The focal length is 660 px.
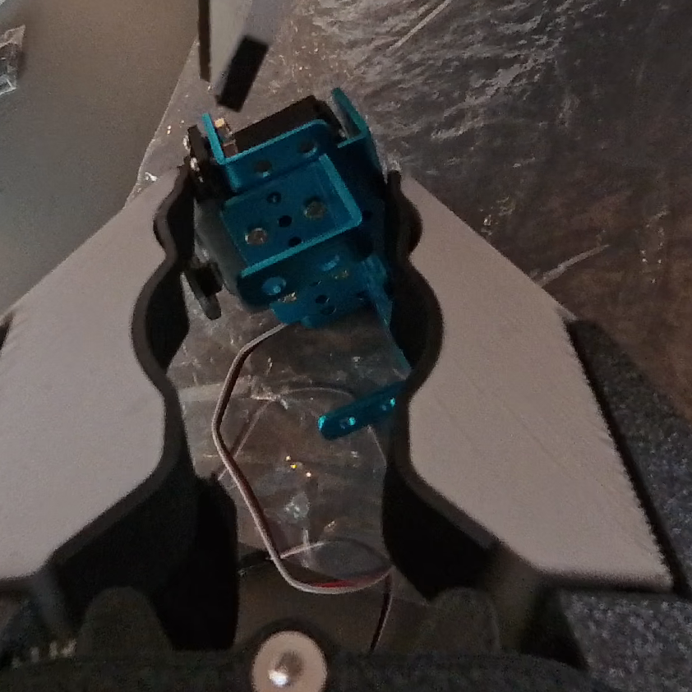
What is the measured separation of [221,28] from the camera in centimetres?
12.0

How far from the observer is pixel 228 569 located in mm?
169

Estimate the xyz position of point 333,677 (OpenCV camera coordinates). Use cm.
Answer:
(-0.1, 2.5, 5.6)

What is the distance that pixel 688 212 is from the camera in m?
0.157

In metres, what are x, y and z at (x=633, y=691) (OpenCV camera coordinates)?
(0.023, 0.027, 0.061)

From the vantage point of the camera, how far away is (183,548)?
8.2 centimetres

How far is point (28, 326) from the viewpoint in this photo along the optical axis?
8.9 centimetres

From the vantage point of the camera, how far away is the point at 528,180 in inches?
6.80

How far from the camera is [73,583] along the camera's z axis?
2.61 inches

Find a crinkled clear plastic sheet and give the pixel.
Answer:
(576, 51)

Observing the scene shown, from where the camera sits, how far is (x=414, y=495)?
75mm
